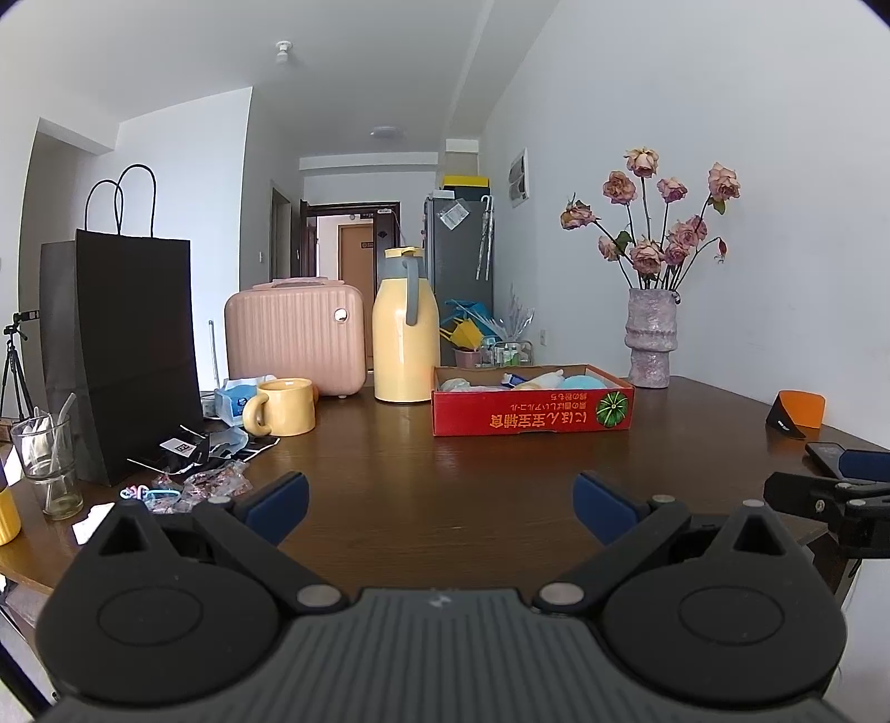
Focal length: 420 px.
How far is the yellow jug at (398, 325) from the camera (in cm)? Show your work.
True size: about 13.4 cm
Endpoints: (373, 326), (439, 324)
Apparent size = sqrt((439 - 373)^2 + (326 - 324)^2) = 66 px
Depth = focal length * true size / apparent size = 420 * 13.4 / 66 = 85.3 cm
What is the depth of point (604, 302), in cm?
158.9
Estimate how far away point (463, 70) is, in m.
2.493
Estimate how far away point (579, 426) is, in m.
0.633
